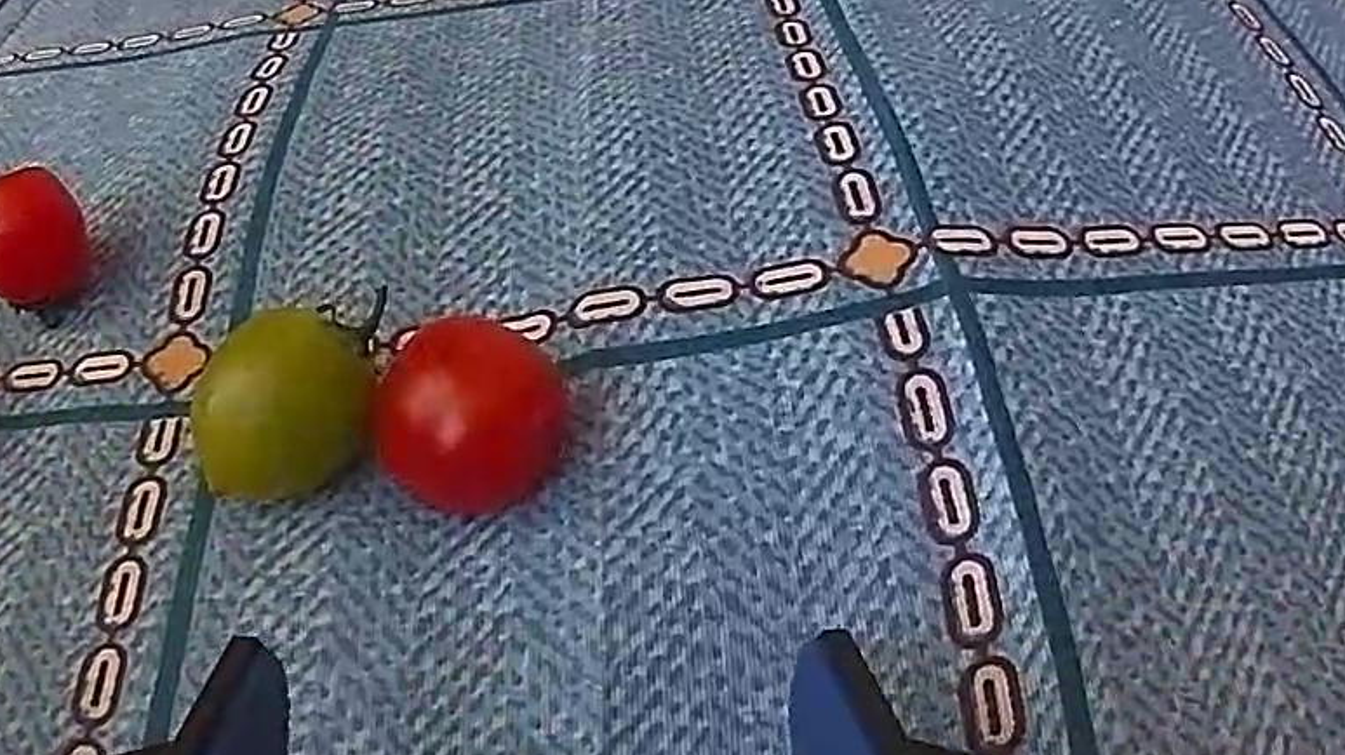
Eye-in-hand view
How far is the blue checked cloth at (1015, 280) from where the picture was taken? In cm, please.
About 16.9 cm.
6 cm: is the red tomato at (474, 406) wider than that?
No.
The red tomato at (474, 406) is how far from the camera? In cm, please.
About 14.9 cm.
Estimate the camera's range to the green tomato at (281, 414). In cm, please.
About 15.4 cm.
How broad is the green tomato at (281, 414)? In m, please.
About 0.028 m.
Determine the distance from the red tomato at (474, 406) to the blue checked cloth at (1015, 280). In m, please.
About 0.094 m.
